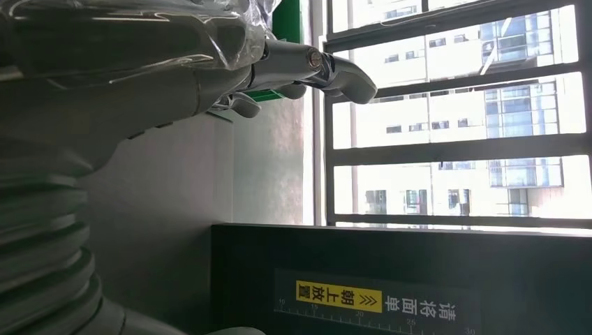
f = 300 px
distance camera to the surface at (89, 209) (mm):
246
